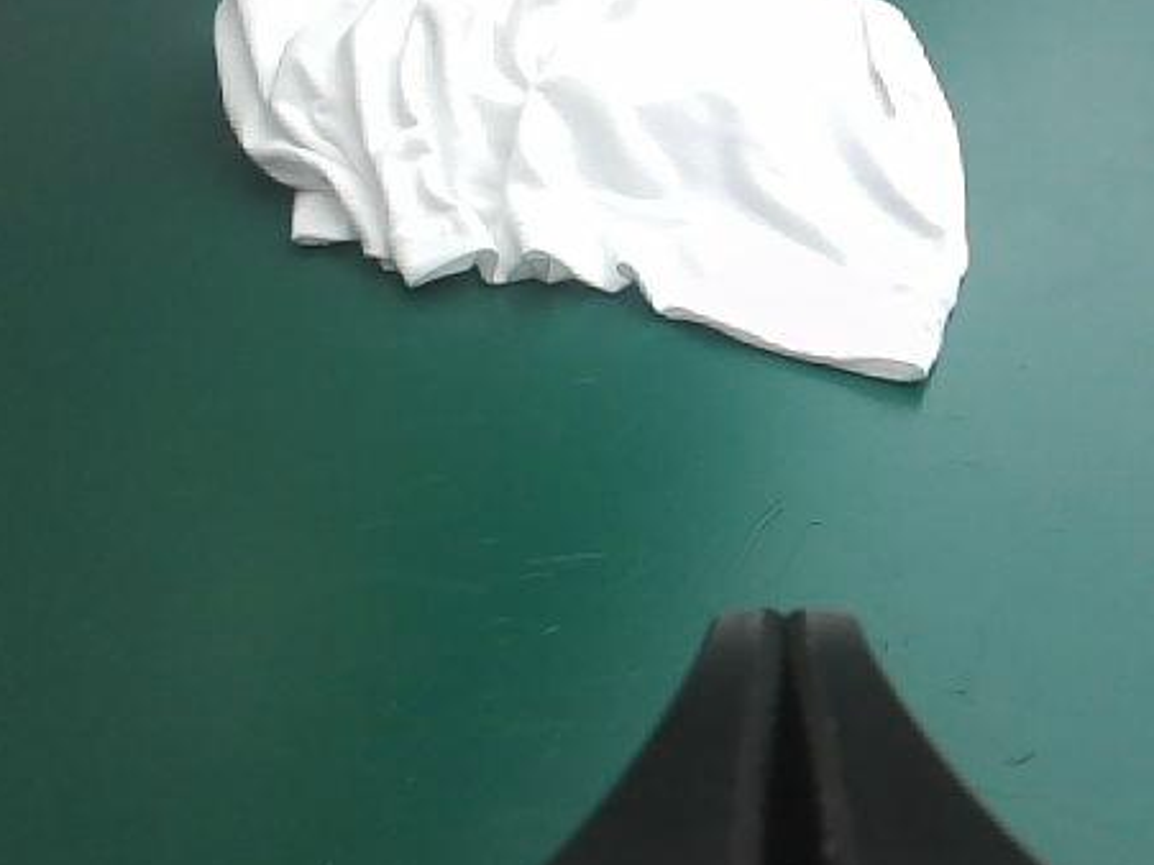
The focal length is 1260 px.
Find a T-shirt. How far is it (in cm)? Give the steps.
Location: (638, 124)
Opposite edges: (213, 17), (963, 166)
Span in the image = √((963 − 213)² + (166 − 17)²) = 765 px
True span ≈ 31.3 cm
Distance from the camera = focal length × true span / span in the image = 1260 × 31.3 / 765 = 51.6 cm
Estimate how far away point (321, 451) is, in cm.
39.0
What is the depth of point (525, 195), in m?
0.492
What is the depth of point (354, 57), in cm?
49.2
